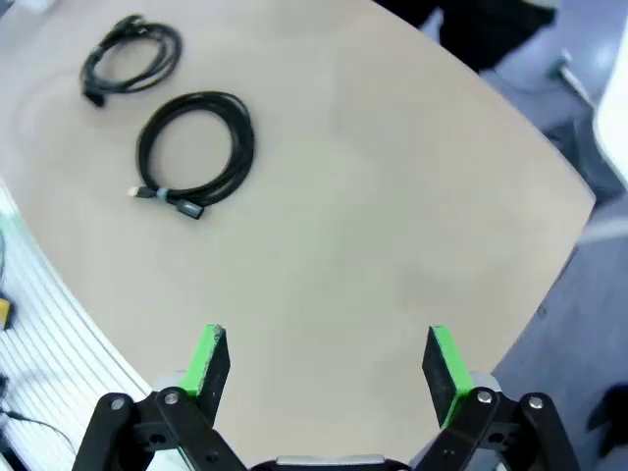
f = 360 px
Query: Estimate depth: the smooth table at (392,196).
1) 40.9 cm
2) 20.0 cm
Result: 1) 40.9 cm
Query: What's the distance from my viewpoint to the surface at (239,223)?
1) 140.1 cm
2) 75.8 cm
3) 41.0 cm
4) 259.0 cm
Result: 3) 41.0 cm
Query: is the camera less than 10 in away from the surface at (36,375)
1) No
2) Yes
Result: 1) No
